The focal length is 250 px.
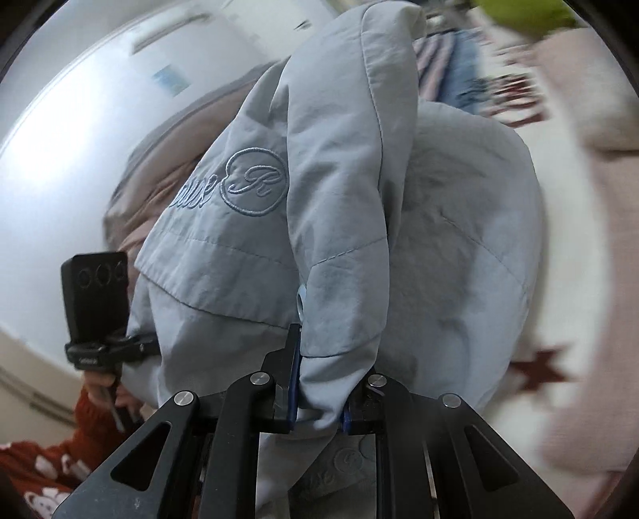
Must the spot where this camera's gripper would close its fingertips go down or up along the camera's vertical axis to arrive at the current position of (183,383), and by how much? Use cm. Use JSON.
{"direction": "down", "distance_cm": 3.0}

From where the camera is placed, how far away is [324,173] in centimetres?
10.1

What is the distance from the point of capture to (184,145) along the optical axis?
589 mm

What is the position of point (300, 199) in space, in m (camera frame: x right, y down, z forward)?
(-0.006, -0.032, 0.106)

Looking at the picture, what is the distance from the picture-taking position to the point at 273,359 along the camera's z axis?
9.8cm

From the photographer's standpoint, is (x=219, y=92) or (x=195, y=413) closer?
(x=195, y=413)

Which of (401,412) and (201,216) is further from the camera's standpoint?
(201,216)

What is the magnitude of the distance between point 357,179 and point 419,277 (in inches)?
2.62

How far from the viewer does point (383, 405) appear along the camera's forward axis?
0.223 ft

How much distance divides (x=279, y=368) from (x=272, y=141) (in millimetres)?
124

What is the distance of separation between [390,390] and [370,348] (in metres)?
0.018

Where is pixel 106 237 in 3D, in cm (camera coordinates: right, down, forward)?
(-62.6, -10.3, 54.2)

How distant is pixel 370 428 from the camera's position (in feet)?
0.220

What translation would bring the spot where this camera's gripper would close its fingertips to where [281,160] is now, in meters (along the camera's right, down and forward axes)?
(-0.020, -0.100, 0.002)

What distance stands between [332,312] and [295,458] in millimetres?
68

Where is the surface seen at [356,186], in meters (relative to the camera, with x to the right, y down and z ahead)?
(0.017, -0.034, 0.093)

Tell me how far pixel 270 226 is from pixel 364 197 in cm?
5.6

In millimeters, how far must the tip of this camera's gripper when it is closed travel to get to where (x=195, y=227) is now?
93

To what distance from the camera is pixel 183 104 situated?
1973mm

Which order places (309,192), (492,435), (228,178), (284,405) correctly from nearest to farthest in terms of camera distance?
(492,435)
(284,405)
(309,192)
(228,178)

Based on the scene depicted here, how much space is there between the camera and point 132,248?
50.3 centimetres

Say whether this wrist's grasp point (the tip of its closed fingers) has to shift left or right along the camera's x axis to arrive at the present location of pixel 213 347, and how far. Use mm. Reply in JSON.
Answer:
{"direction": "left", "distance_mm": 55}

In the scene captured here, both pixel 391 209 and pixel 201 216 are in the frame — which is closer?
pixel 391 209

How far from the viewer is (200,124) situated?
589mm

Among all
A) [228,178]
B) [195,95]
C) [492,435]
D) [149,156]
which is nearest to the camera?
[492,435]

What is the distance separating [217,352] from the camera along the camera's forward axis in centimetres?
12.3

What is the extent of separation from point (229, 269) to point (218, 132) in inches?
29.31
